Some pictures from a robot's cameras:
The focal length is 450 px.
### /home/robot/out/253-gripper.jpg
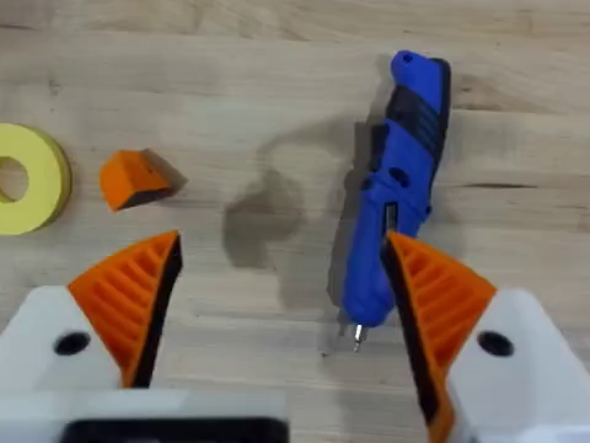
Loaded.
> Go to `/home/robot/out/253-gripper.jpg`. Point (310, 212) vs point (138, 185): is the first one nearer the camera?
nope
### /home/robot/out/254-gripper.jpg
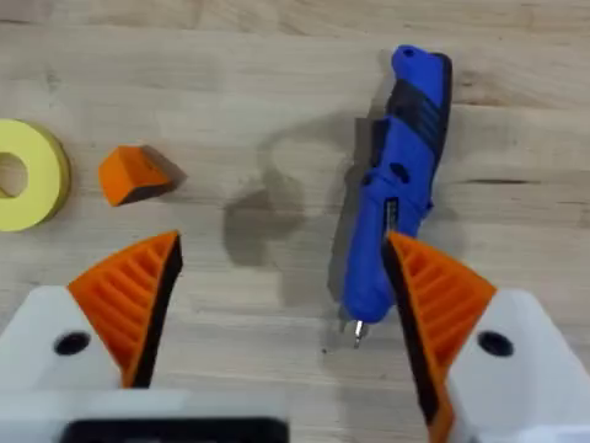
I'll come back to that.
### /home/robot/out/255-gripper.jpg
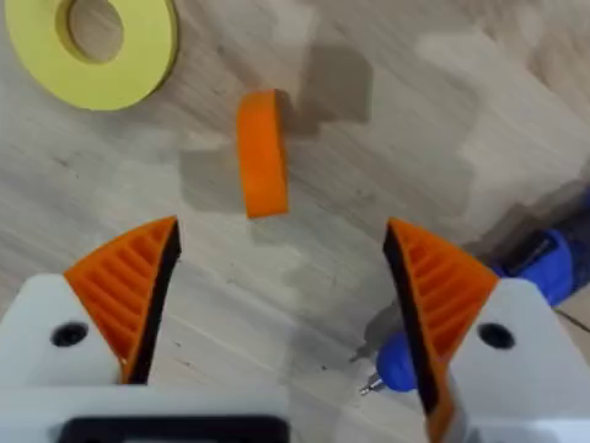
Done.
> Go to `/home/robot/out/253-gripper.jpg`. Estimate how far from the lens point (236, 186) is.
About 364 millimetres from the camera.
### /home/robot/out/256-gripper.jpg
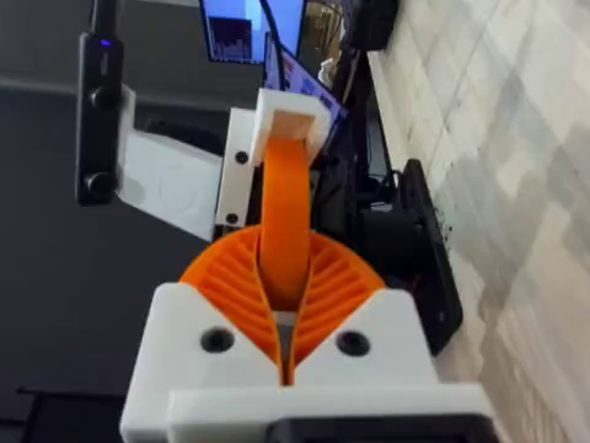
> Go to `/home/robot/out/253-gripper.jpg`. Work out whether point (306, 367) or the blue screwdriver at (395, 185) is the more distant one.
Point (306, 367) is further.
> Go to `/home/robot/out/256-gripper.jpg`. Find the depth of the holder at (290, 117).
220 millimetres.
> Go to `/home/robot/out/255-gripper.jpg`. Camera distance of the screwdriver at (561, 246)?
284 millimetres or so.
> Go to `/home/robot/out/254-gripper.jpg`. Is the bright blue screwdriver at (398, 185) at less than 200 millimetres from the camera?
nope
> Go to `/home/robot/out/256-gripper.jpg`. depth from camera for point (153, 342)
That's 125 millimetres.
